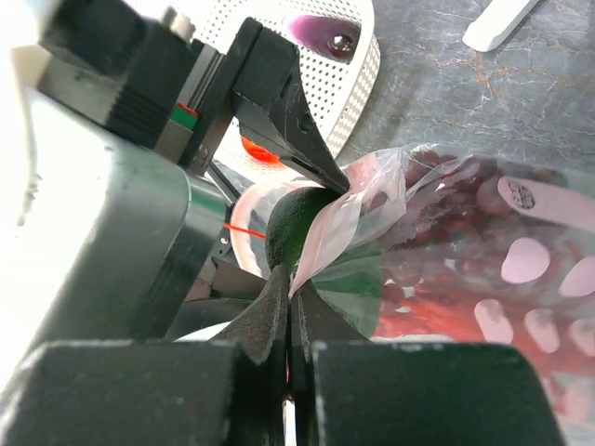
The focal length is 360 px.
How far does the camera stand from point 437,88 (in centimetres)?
39.7

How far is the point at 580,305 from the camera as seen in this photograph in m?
0.269

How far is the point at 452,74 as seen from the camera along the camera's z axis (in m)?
0.389

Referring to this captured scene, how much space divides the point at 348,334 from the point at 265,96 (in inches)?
2.97

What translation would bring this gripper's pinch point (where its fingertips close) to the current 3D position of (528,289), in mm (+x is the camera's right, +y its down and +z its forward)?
(178, 29, 124)

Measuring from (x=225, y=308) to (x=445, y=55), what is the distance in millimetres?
377

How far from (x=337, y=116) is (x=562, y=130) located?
207mm

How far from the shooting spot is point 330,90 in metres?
0.472

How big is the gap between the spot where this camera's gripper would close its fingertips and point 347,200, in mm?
53

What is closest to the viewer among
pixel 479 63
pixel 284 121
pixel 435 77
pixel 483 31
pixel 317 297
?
pixel 317 297

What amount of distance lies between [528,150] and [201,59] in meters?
0.341

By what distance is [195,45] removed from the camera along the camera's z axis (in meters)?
0.111

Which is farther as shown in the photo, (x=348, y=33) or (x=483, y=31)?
(x=348, y=33)

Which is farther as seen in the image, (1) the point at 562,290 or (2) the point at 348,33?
(2) the point at 348,33

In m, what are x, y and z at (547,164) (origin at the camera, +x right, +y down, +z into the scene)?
(0.233, -0.055, 0.334)

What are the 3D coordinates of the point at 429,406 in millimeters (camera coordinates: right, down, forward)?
(11, 15, 30)

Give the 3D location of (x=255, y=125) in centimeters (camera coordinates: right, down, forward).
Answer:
(-1.6, -3.9, 14.4)

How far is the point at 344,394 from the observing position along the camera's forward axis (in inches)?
1.23

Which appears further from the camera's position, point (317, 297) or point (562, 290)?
point (562, 290)

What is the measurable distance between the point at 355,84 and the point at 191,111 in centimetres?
28.4

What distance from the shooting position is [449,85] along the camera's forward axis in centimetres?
39.0

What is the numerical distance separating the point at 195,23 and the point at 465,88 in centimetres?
42.6

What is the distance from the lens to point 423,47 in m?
0.410

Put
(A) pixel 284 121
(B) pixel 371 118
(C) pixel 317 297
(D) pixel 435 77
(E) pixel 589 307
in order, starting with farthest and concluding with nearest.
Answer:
(B) pixel 371 118, (D) pixel 435 77, (E) pixel 589 307, (A) pixel 284 121, (C) pixel 317 297

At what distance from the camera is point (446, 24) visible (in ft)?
1.299

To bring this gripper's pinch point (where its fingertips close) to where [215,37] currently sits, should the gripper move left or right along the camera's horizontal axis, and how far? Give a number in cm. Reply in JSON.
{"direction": "left", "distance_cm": 13.2}

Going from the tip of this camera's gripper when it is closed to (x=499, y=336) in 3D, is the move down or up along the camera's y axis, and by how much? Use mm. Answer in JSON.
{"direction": "down", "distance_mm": 63}
